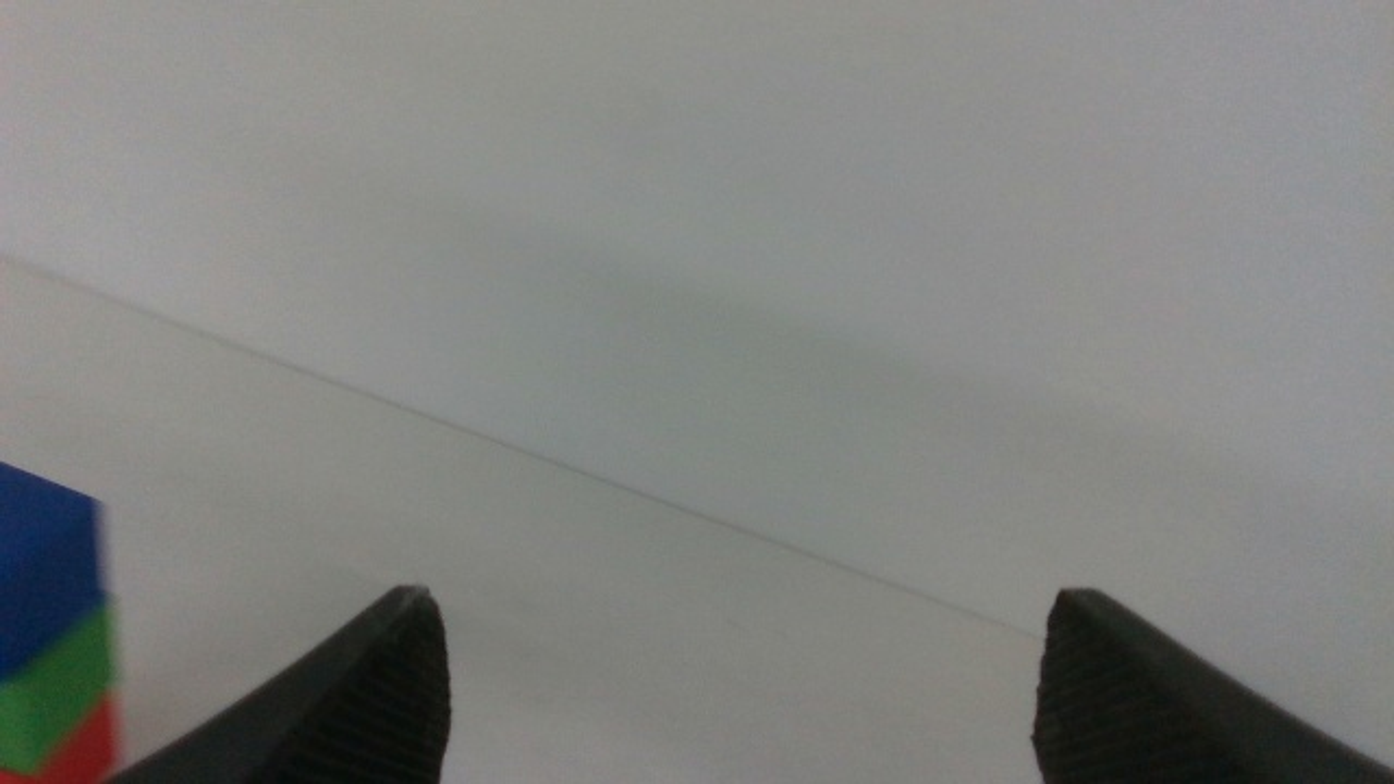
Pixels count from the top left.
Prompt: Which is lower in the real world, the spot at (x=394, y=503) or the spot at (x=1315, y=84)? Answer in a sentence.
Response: The one that's lower is the spot at (x=394, y=503).

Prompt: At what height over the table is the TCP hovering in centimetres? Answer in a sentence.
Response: The fingertips are 33cm off the table.

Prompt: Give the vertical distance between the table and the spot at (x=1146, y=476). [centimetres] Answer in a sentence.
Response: Relative to the table, the height of the spot at (x=1146, y=476) is 15cm.

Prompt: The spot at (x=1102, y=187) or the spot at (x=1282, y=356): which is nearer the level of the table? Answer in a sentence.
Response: The one that's lower is the spot at (x=1282, y=356).

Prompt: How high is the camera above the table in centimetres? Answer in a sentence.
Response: The camera is 42cm above the table.

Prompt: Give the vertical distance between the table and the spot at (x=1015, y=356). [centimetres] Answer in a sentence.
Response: Measured up from the table, the spot at (x=1015, y=356) is at 19cm.

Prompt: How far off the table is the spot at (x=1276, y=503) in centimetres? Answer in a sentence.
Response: Measured up from the table, the spot at (x=1276, y=503) is at 16cm.

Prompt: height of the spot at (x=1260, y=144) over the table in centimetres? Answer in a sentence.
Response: The spot at (x=1260, y=144) is 34cm above the table.

